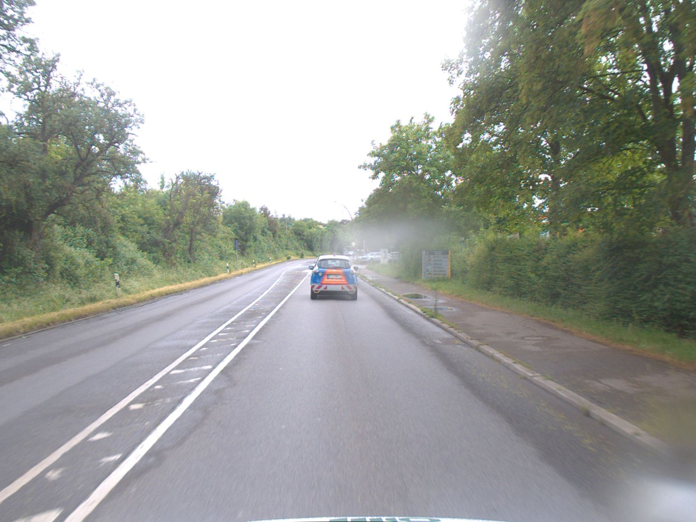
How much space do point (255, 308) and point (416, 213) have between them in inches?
854

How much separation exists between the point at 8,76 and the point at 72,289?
1131 centimetres

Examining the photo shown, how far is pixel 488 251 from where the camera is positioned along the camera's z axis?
26.9 meters

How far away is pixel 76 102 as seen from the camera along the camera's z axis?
1134 inches

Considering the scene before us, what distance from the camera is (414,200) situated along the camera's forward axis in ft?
150

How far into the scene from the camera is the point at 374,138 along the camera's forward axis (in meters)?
43.5

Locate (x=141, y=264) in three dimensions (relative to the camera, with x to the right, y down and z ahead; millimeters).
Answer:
(-11723, 193, 39775)

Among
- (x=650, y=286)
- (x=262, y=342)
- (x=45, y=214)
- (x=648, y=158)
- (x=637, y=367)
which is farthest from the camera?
(x=45, y=214)

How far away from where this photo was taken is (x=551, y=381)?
851 centimetres

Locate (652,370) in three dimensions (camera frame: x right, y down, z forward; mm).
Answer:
(3852, 1316, 8880)

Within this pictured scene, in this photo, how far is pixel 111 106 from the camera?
26.2 m

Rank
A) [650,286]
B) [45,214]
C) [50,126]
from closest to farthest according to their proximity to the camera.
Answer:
[650,286] < [50,126] < [45,214]

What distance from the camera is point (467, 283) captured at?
98.5 ft

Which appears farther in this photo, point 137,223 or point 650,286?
point 137,223

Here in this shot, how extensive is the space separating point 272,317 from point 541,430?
11.4 meters

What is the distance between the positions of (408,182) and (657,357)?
107ft

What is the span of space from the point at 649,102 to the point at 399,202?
35102 mm

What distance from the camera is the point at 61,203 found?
2586cm

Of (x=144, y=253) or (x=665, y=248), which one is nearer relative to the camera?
(x=665, y=248)

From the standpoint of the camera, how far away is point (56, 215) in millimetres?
29731

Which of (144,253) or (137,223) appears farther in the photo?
(137,223)

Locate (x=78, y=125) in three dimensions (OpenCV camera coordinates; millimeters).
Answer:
(-9168, -4387, 23868)

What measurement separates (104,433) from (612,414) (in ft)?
15.3
